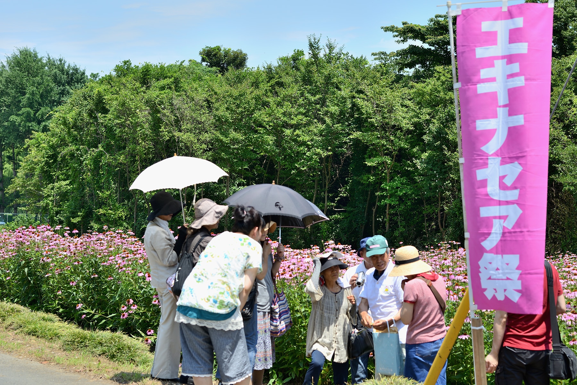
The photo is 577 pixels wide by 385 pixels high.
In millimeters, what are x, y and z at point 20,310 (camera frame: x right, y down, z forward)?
(-4019, 1759, 7461)

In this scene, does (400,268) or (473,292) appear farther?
(400,268)

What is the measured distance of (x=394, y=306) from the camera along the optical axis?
4094mm

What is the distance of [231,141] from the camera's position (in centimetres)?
2186

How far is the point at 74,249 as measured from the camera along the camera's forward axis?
24.8 ft

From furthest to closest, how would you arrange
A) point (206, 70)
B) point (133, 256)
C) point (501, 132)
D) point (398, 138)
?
point (206, 70) → point (398, 138) → point (133, 256) → point (501, 132)

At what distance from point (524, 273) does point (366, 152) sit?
60.4 feet

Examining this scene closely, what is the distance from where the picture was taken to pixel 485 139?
276 centimetres

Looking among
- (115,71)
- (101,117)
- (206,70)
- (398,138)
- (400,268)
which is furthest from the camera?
(206,70)

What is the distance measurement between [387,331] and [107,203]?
24.1 m

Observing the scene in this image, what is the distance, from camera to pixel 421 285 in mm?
3691

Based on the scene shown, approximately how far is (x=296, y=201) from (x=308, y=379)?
5.18ft

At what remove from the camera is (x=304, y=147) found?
71.7ft

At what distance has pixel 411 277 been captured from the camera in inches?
148

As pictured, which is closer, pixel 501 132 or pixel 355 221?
pixel 501 132

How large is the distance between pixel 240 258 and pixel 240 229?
12.1 inches

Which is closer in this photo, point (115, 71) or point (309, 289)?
point (309, 289)

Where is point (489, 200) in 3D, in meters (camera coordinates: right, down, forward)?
(1.11, 0.04, 2.76)

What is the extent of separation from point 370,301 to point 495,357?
1213 millimetres

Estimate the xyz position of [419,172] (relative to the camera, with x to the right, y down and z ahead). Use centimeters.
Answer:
(508, -76, 1928)

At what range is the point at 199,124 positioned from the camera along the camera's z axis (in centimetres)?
2247

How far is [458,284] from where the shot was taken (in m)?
5.45

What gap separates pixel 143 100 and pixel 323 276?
2147 centimetres
